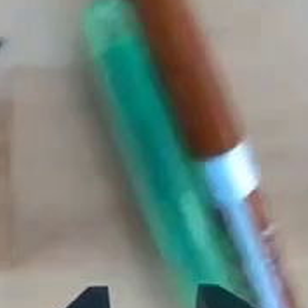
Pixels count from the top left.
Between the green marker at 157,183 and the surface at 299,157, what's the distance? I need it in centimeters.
around 3.9 centimeters
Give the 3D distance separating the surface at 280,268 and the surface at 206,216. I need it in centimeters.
around 2.8 centimeters
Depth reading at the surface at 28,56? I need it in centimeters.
around 11.3 centimeters
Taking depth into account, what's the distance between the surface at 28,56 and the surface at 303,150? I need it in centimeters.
around 6.8 centimeters
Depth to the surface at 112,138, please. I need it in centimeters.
around 12.1 centimeters
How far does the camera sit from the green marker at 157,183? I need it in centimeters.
around 12.1 centimeters
